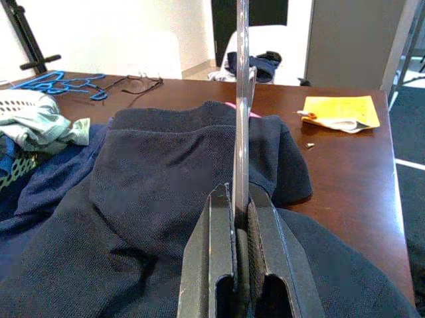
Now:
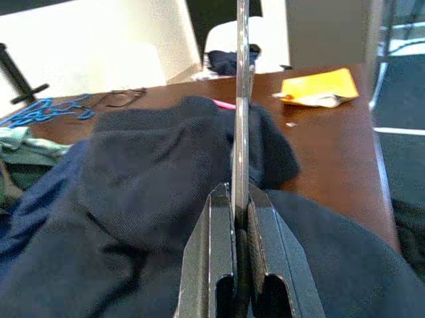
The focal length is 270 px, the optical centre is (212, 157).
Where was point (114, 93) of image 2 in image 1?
[130, 78]
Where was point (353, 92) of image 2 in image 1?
[375, 121]
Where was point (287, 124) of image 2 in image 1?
[307, 143]
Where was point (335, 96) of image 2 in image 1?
[356, 122]
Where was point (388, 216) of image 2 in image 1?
[401, 257]
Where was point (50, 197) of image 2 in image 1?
[60, 179]
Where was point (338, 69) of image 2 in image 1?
[362, 95]
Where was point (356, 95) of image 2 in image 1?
[378, 124]
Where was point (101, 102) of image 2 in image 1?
[116, 85]
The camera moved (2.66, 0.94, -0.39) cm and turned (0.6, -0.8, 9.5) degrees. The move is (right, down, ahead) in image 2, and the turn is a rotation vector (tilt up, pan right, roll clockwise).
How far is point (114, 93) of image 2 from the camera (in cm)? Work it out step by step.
In image 1: (130, 78)
Lens distortion: small
Without the rotation = (130, 78) rotated by (-0.6, 0.8, -9.5) degrees = (123, 96)
Disparity in x = 123 - 114 = 9 px, too small to triangulate
Estimated depth ≈ 79.2 cm
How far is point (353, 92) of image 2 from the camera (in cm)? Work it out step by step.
In image 1: (375, 121)
Lens distortion: small
Without the rotation = (375, 121) rotated by (-0.6, 0.8, -9.5) degrees = (372, 97)
Disparity in x = 372 - 353 = 19 px
Pixels from centre = 372 - 212 = 160 px
Depth = (focal length · move right - pixels from centre · move ahead) / disparity = (270 · 2.66 - 160 · (-0.39)) / 19 = (718.2 - (-62.4)) / 19 = 780.6 / 19 = 41.1 cm
